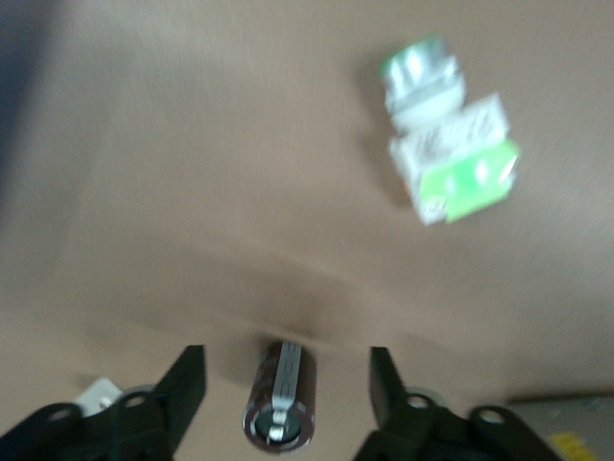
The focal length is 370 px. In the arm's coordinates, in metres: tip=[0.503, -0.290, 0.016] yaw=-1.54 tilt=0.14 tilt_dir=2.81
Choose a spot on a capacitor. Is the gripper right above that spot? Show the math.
Capacitor: at (280, 410)
Going straight down, the gripper lands at: (286, 375)
Gap right in the picture ≈ 0.000 m
Gap up in the picture ≈ 0.000 m
Picture right, in the arm's axes = (cos(yaw), sin(yaw)) = (cos(-1.54), sin(-1.54)) = (0.031, -1.000)
Picture up, in the arm's axes = (-sin(yaw), cos(yaw)) = (1.000, 0.031)
Move = gap right × picture right + gap up × picture up = 0.000 × (0.031, -1.000) + 0.000 × (1.000, 0.031) = (0.000, 0.000) m
Target = tip + move = (0.503, -0.290) + (0.000, 0.000) = (0.503, -0.290) m
Distance to move = √(0.000² + 0.000²) = 0.000 m
Lined up (within 0.02 m)? 0.000 < 0.02, so yes
